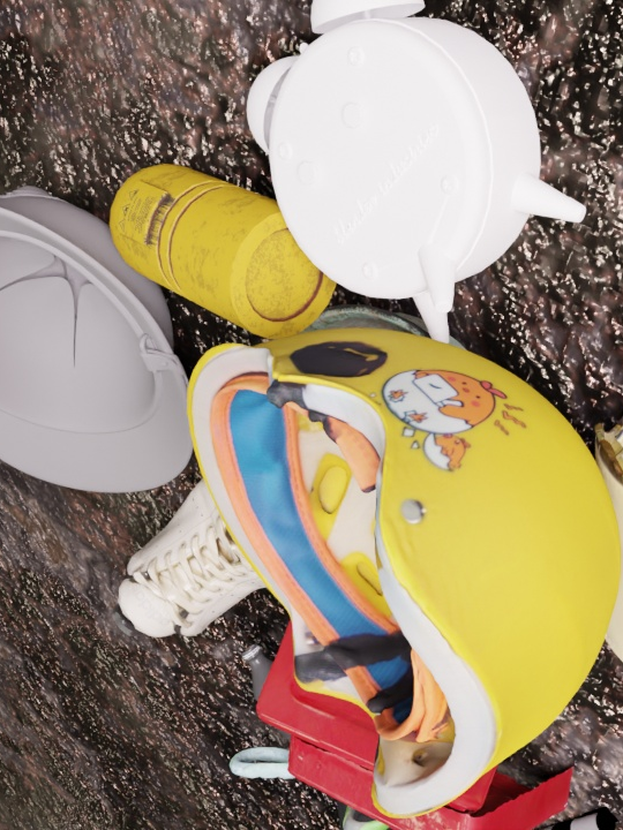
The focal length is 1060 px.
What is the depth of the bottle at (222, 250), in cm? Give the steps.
Endpoints: (116, 192), (329, 303)
Physical span ~ 13.6 cm
Span in the image = sqrt((329 - 116)**2 + (303 - 192)**2) = 240 px
Distance from the camera = focal length * physical span / span in the image = 1060 * 13.6 / 240 = 60.1 cm
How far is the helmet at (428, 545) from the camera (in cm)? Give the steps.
Endpoints: (222, 345), (444, 807)
Physical span ~ 24.3 cm
Span in the image = sqrt((444 - 222)**2 + (807 - 345)**2) = 513 px
Distance from the camera = focal length * physical span / span in the image = 1060 * 24.3 / 513 = 50.2 cm
